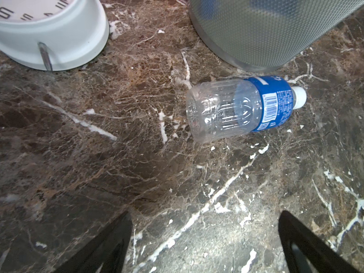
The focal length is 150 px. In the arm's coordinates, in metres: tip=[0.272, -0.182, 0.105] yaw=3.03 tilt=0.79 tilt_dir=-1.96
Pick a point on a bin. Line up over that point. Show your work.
Bin: at (262, 31)
Where the gripper would land: (181, 200)
Error right in the picture ≈ 0.077 m
Error up in the picture ≈ 0.177 m
Picture right, in the arm's axes = (cos(yaw), sin(yaw)) = (cos(3.03), sin(3.03)) = (-0.994, 0.111)
Picture up, in the arm's axes = (-sin(yaw), cos(yaw)) = (-0.111, -0.994)
Move = error right × picture right + error up × picture up = 0.077 × (-0.994, 0.111) + 0.177 × (-0.111, -0.994) = (-0.096, -0.167) m
Target = tip + move = (0.272, -0.182) + (-0.096, -0.167) = (0.176, -0.349) m
Length of the move = √((-0.096)² + (-0.167)²) = 0.193 m
Lined up already (within 0.02 m)? 0.193 ≥ 0.02, so no
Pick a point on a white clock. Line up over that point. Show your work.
White clock: at (49, 35)
Where the gripper would land: (181, 200)
Error right in the picture ≈ -0.135 m
Error up in the picture ≈ 0.145 m
Picture right, in the arm's axes = (cos(yaw), sin(yaw)) = (cos(3.03), sin(3.03)) = (-0.994, 0.111)
Picture up, in the arm's axes = (-sin(yaw), cos(yaw)) = (-0.111, -0.994)
Move = error right × picture right + error up × picture up = -0.135 × (-0.994, 0.111) + 0.145 × (-0.111, -0.994) = (0.118, -0.159) m
Target = tip + move = (0.272, -0.182) + (0.118, -0.159) = (0.390, -0.341) m
Length of the move = √(0.118² + (-0.159)²) = 0.198 m
Lined up already (within 0.02 m)? 0.198 ≥ 0.02, so no
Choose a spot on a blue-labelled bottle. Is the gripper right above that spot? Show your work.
Blue-labelled bottle: at (243, 106)
Where the gripper would land: (181, 200)
Error right in the picture ≈ 0.053 m
Error up in the picture ≈ 0.091 m
Picture right, in the arm's axes = (cos(yaw), sin(yaw)) = (cos(3.03), sin(3.03)) = (-0.994, 0.111)
Picture up, in the arm's axes = (-sin(yaw), cos(yaw)) = (-0.111, -0.994)
Move = error right × picture right + error up × picture up = 0.053 × (-0.994, 0.111) + 0.091 × (-0.111, -0.994) = (-0.063, -0.085) m
Target = tip + move = (0.272, -0.182) + (-0.063, -0.085) = (0.209, -0.267) m
Length of the move = √((-0.063)² + (-0.085)²) = 0.106 m
Lined up (within 0.02 m)? 0.106 ≥ 0.02, so no
